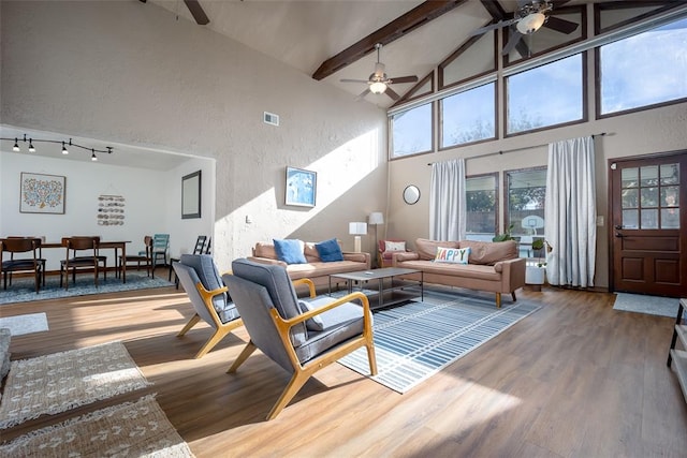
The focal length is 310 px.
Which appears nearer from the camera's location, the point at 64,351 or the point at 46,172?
the point at 64,351

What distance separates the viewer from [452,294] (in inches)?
182

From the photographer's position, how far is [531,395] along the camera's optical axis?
6.13 ft

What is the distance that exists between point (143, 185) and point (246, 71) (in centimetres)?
444

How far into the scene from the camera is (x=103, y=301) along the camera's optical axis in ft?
13.3

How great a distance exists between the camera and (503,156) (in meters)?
5.99

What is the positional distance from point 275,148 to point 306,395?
4.66 metres

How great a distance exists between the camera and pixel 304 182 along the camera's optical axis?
609 cm

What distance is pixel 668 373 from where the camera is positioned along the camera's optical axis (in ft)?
6.98

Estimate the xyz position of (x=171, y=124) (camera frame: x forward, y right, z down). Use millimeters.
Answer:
(4484, -2493, -1507)

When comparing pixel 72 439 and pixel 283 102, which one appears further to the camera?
pixel 283 102

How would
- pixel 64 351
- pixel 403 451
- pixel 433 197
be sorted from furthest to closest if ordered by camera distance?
pixel 433 197, pixel 64 351, pixel 403 451

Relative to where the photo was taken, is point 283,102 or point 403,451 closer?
point 403,451

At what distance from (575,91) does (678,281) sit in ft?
10.8

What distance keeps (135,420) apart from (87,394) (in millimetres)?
529

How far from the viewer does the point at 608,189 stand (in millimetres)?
4945

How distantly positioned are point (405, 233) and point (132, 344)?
596cm

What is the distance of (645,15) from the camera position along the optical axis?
15.1ft

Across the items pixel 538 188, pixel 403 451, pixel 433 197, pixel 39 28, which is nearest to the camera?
pixel 403 451

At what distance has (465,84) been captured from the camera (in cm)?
648

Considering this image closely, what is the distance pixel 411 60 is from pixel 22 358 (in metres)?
7.37

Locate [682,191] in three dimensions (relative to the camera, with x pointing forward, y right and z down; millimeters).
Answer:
(4359, 4764, -528)

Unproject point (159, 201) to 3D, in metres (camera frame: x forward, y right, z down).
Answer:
(8.00, -4.75, -0.72)
